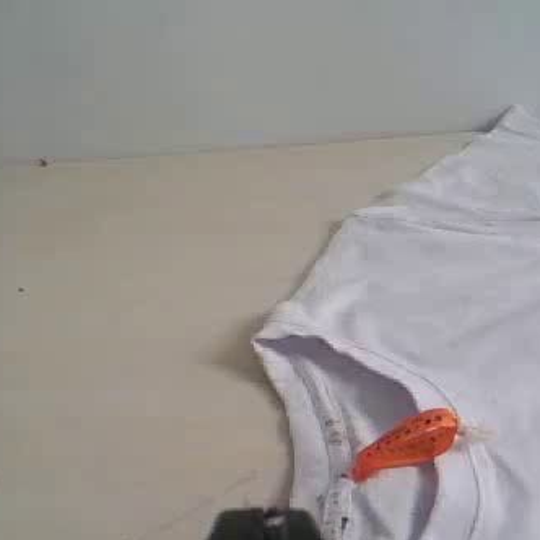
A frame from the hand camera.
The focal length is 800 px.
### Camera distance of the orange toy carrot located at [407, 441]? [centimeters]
About 34.4 centimeters from the camera.

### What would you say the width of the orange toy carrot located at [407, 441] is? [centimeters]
About 1.9 centimeters across.

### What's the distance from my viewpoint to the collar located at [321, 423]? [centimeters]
38.5 centimeters, roughly.

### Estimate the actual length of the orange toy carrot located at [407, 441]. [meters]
around 0.052 meters

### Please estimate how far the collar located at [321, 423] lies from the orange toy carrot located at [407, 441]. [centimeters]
I'd say 5.3 centimeters.

